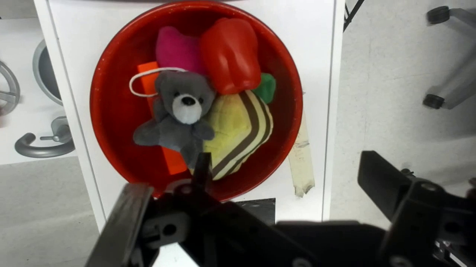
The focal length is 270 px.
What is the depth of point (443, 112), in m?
1.206
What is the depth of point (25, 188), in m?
1.108
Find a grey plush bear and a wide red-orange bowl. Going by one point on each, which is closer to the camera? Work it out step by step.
Grey plush bear: pixel (186, 108), depth ≈ 16.8 cm
Wide red-orange bowl: pixel (122, 163), depth ≈ 21.1 cm
Comparison: 16.8 < 21.1
Closer to the camera: grey plush bear
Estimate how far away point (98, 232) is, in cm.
122.1
